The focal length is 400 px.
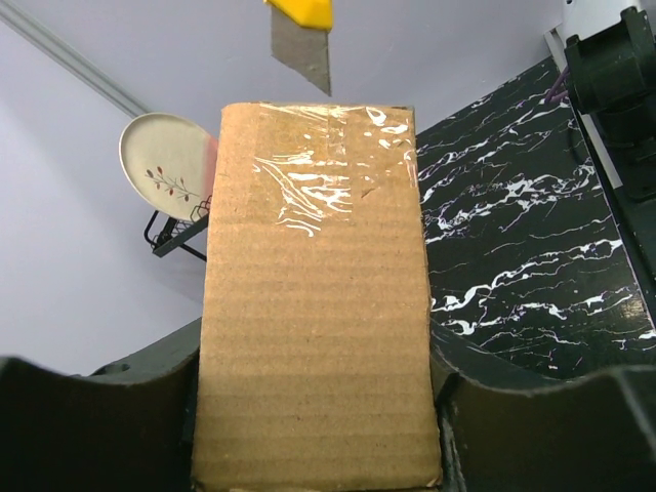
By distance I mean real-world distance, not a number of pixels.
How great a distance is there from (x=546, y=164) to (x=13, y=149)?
33.10 inches

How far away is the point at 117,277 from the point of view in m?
0.728

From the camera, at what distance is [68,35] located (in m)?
0.771

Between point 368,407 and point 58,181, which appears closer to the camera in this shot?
point 368,407

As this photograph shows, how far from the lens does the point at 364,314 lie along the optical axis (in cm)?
8.7

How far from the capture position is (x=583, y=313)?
410 mm

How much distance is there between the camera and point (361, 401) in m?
0.081

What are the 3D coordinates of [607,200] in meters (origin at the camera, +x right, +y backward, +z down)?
(0.320, -0.456, -0.057)

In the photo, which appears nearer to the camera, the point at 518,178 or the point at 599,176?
the point at 599,176

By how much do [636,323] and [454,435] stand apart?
40.1 centimetres

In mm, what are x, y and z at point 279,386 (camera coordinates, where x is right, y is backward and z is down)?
(-10, -81, 28)

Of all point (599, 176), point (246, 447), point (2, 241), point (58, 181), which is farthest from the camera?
point (58, 181)

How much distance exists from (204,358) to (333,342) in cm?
2.7

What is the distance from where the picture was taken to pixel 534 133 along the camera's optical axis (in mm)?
586

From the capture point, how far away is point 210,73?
80.1 centimetres

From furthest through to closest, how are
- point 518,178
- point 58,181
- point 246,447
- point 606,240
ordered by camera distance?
point 58,181 > point 518,178 > point 606,240 > point 246,447

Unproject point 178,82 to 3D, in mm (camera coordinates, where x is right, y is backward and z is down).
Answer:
(-313, -824, -348)

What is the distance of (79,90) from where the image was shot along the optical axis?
0.794 meters

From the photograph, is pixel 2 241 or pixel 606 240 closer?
pixel 606 240

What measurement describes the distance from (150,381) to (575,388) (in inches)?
2.22

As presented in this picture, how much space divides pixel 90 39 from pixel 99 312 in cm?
53.1

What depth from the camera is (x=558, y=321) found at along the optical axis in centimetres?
42.3

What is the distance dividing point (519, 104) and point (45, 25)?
34.75 inches
